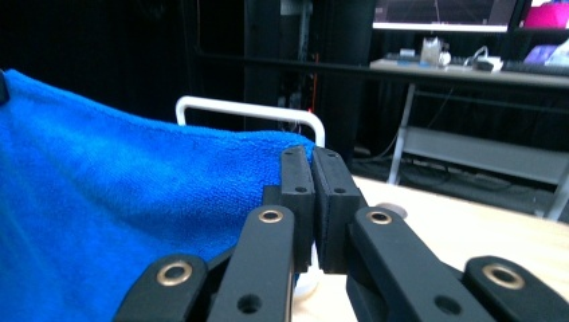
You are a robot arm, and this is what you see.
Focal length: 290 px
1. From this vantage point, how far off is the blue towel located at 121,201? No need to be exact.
Roughly 16 centimeters.
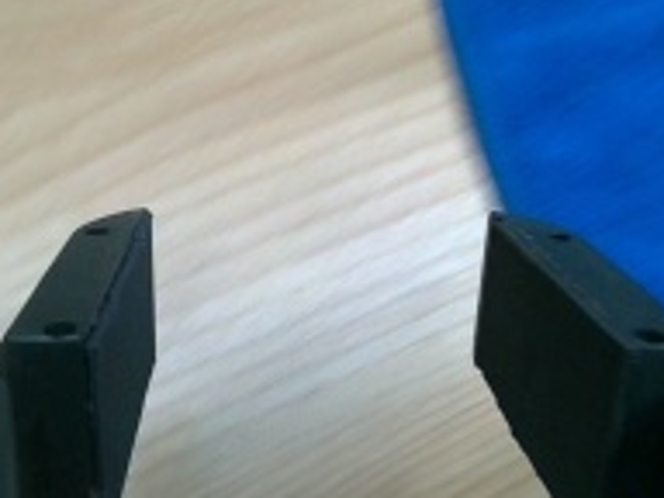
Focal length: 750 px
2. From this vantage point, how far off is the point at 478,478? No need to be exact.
Roughly 14 centimeters.
